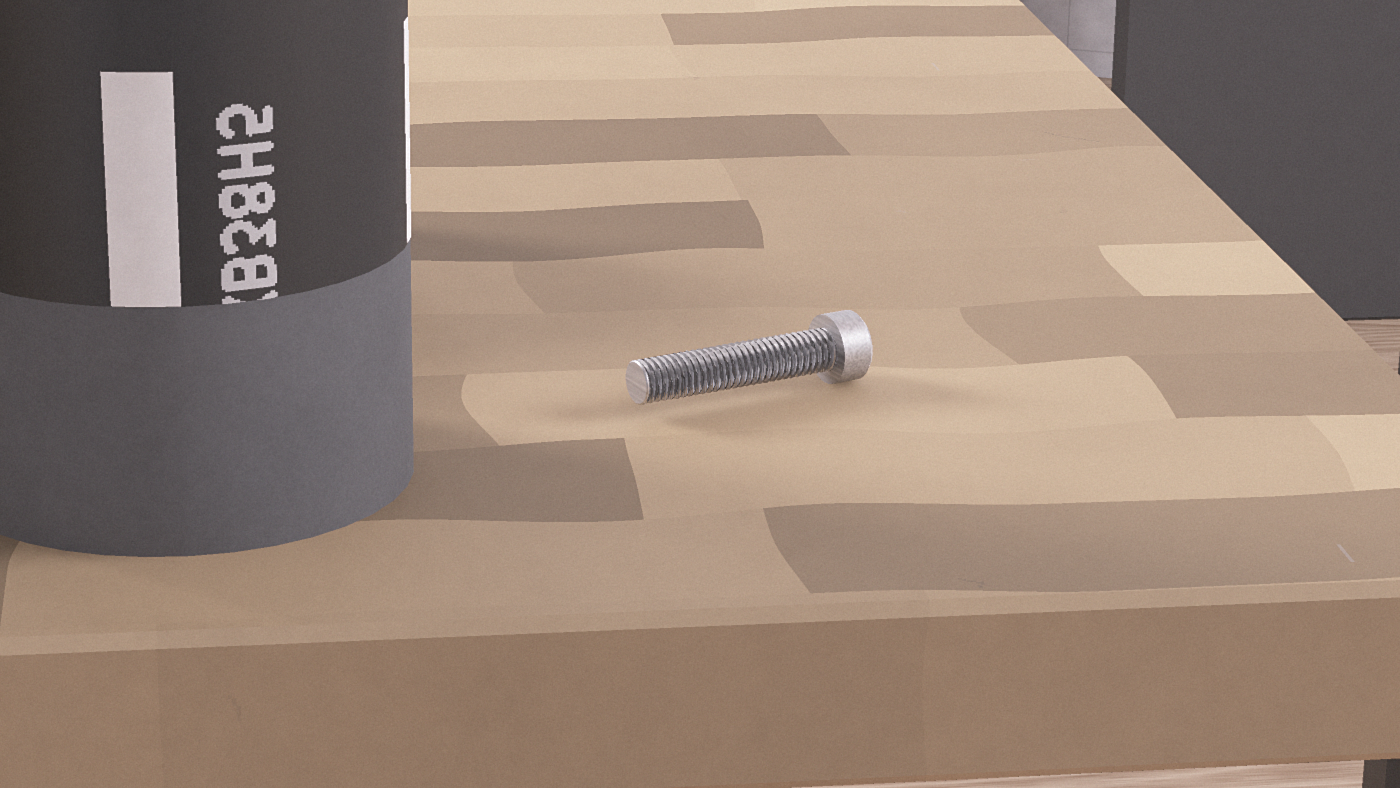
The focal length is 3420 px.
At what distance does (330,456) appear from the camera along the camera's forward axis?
1.737 feet

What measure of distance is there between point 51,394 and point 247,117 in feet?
0.173

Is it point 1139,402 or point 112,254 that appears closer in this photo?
point 112,254

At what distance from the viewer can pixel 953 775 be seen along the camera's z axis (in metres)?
0.520

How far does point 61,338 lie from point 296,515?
0.150 feet

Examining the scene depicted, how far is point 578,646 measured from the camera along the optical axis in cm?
50.4

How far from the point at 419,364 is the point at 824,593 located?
0.124 meters

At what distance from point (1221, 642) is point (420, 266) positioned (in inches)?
8.19

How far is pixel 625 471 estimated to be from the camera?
56.0 centimetres

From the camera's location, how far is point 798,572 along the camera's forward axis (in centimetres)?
52.0

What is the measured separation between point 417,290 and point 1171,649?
192 mm

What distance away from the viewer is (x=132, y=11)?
0.494 meters

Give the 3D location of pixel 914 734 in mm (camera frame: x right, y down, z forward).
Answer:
(32, 51, 516)

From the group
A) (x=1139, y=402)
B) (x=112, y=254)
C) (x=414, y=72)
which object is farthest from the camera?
(x=414, y=72)

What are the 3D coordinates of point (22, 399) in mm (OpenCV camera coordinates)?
(-103, 1, 519)

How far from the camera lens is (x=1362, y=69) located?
9.390ft

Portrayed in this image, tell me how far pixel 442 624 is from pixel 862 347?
0.125 meters

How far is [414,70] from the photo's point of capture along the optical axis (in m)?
0.813

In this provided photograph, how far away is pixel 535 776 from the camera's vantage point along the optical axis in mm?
510

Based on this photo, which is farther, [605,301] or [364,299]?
[605,301]

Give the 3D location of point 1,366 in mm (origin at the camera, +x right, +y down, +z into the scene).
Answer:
(-106, -4, 519)

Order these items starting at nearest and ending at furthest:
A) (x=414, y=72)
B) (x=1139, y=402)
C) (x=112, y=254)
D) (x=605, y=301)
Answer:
(x=112, y=254)
(x=1139, y=402)
(x=605, y=301)
(x=414, y=72)
